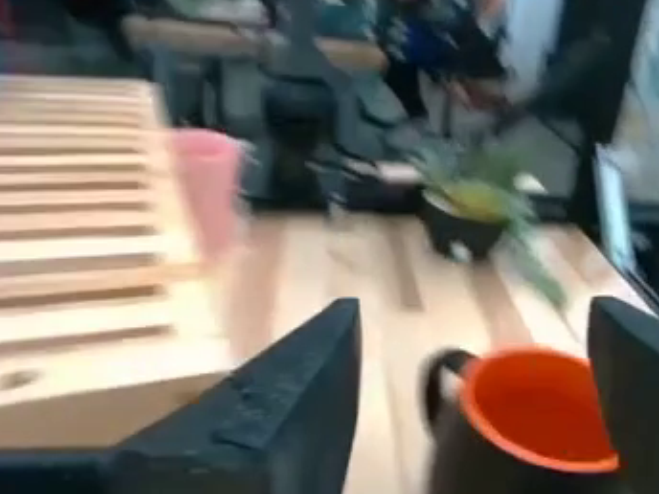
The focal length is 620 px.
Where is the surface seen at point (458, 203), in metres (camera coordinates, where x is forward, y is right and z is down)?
(0.644, 0.137, -0.046)

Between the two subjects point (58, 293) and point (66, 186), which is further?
point (66, 186)

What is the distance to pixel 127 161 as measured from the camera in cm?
35.8

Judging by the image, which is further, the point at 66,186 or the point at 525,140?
the point at 525,140

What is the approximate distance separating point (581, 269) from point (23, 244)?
1.926ft

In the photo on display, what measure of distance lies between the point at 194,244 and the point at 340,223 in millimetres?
483

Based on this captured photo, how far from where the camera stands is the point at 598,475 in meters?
0.246

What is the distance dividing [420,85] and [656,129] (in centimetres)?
181.7

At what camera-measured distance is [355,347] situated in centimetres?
9.6

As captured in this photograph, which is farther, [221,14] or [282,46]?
[221,14]

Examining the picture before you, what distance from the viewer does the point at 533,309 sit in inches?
23.20

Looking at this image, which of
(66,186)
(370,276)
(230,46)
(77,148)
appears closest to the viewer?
(66,186)

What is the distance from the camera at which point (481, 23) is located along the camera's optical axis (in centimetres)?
295.4

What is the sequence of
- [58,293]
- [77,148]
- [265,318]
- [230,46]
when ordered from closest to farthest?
[58,293] < [77,148] < [265,318] < [230,46]

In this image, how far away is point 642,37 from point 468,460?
62.2 centimetres

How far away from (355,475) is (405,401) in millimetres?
81

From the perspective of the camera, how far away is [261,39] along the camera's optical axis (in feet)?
7.279

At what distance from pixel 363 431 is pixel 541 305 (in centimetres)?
26.2

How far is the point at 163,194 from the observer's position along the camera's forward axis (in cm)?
31.8

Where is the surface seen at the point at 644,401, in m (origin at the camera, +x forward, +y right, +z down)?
(0.080, 0.043, 0.021)

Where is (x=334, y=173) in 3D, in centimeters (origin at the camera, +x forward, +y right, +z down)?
(76.7, 0.8, -9.1)

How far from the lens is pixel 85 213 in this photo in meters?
0.291

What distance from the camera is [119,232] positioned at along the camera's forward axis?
0.278 metres
